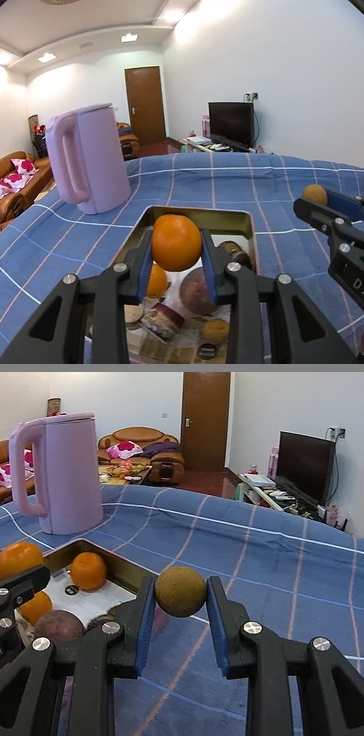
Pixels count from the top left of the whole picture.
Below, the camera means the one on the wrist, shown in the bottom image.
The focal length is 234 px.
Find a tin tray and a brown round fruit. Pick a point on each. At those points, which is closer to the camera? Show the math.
Tin tray: at (115, 559), depth ≈ 26.3 cm
Brown round fruit: at (181, 591), depth ≈ 10.4 cm
Compare the depths: 10.4 < 26.3
Closer to the camera: brown round fruit
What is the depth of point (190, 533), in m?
0.378
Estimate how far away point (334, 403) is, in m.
1.249
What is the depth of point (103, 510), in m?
0.461
